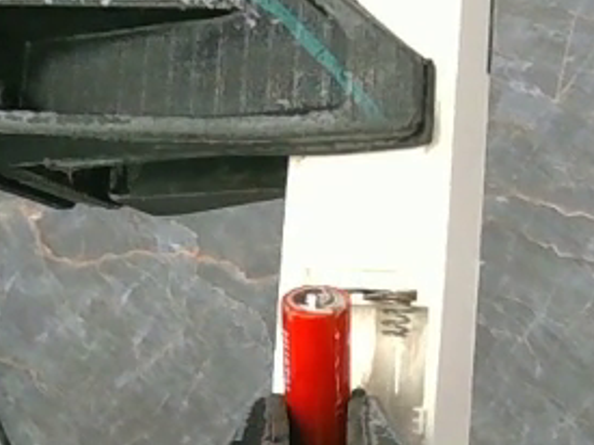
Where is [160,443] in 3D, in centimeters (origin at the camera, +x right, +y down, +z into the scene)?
(-6.1, 10.0, 41.5)

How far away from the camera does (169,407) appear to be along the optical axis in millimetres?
425

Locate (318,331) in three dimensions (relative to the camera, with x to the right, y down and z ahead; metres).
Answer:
(0.003, 0.016, 0.136)

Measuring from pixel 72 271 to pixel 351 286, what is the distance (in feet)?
1.155

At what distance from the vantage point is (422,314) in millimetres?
145

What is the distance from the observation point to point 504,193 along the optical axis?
17.83 inches

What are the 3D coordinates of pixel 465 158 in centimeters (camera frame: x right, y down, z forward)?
(2.7, -1.0, 15.2)

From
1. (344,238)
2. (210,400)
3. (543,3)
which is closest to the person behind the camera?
(344,238)

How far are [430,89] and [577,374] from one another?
27.8cm

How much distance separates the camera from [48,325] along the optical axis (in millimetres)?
464

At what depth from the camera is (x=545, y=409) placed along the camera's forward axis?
388 mm

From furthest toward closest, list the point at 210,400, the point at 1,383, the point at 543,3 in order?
the point at 543,3 → the point at 1,383 → the point at 210,400

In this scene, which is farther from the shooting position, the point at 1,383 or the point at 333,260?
the point at 1,383

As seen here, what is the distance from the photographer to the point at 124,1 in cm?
16.3

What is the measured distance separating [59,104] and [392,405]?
7.9 centimetres

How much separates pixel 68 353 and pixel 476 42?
341mm

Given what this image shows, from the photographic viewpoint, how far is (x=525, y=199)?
44.8 centimetres

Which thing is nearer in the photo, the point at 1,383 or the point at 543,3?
the point at 1,383

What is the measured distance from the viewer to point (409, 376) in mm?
145

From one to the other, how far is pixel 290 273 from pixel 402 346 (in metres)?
0.023

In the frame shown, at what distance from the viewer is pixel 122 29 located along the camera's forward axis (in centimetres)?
16.8
